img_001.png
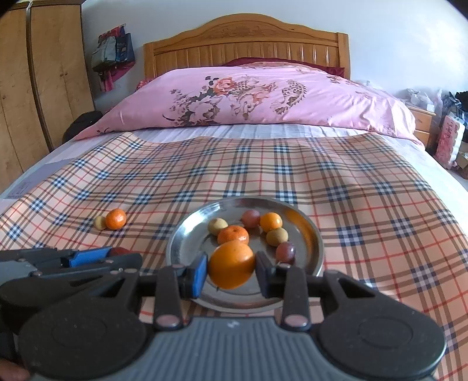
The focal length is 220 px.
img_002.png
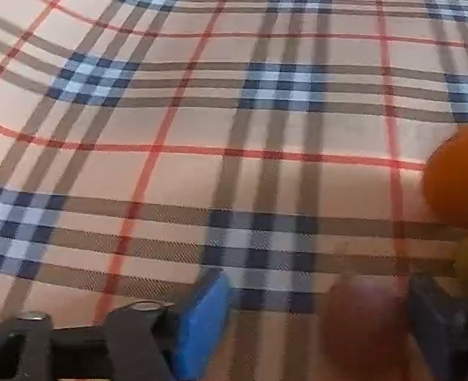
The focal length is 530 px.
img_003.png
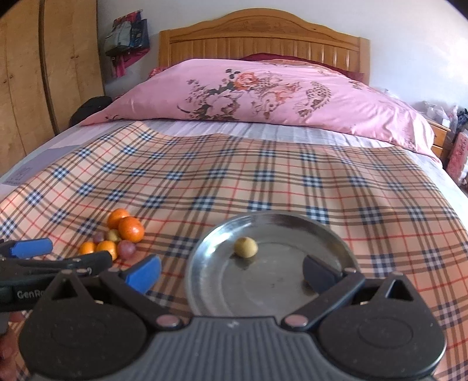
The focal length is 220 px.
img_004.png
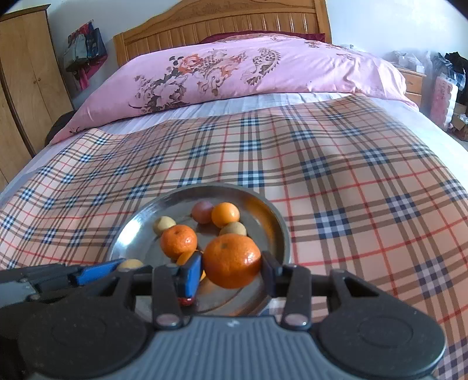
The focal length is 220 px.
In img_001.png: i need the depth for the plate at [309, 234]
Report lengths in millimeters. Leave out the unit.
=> 300
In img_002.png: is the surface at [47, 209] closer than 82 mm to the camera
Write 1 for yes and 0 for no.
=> 0
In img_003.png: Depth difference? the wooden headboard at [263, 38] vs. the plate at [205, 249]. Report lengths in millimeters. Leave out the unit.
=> 1215
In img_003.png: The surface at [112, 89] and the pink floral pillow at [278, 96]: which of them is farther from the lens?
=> surface at [112, 89]
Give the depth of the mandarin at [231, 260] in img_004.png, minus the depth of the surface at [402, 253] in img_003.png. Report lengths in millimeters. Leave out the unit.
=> -134
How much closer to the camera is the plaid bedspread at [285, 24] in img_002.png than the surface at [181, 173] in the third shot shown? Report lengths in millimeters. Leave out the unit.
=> 193
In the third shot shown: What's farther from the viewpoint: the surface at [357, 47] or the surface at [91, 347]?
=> surface at [357, 47]
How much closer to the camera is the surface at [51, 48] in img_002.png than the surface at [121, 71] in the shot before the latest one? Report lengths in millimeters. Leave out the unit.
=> 1585
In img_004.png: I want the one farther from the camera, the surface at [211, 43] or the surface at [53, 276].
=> surface at [211, 43]
